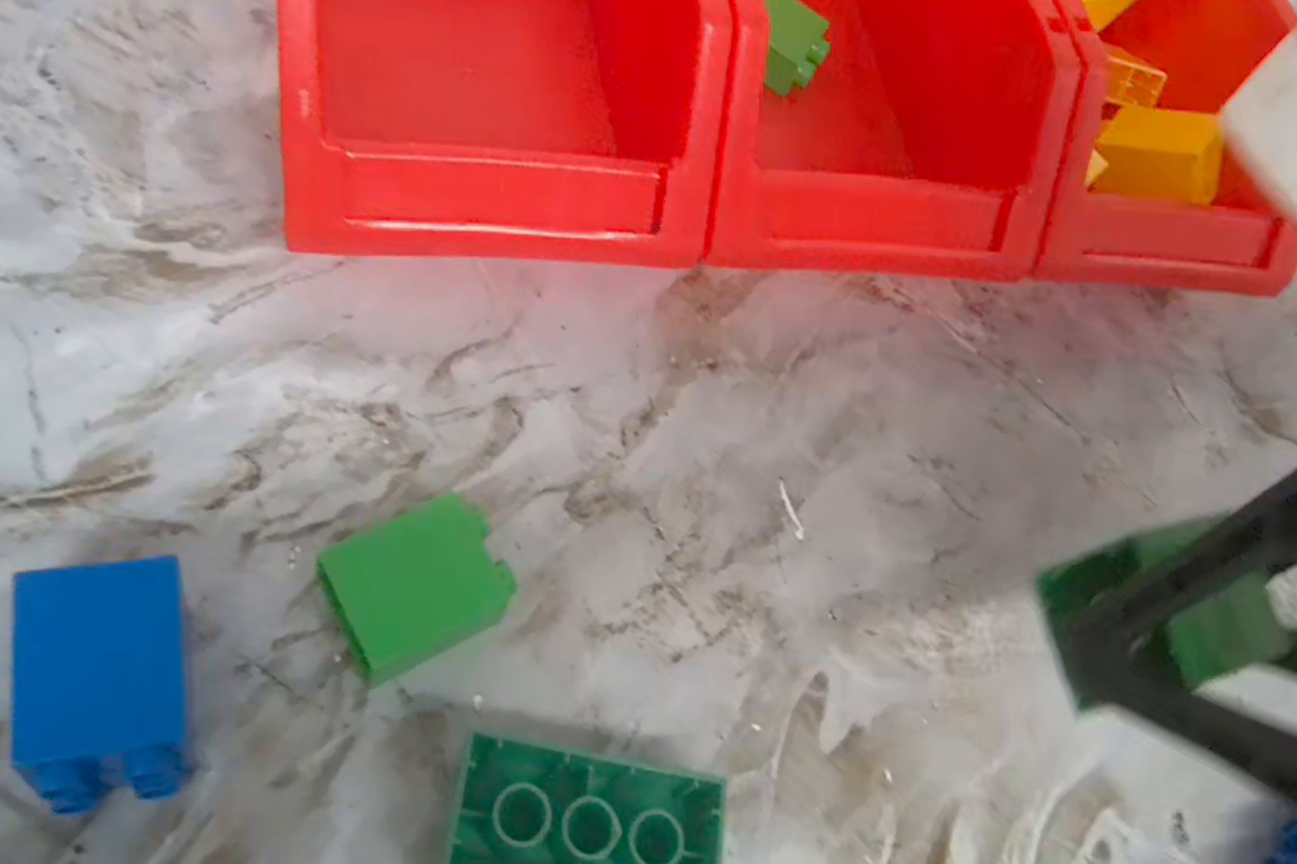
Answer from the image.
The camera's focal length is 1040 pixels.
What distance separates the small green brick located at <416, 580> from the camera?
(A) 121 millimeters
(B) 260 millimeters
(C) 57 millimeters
(B) 260 millimeters
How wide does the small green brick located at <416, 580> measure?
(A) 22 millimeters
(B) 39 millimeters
(B) 39 millimeters
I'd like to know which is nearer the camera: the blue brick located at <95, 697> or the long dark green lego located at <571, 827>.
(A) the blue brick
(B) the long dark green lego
(A) the blue brick
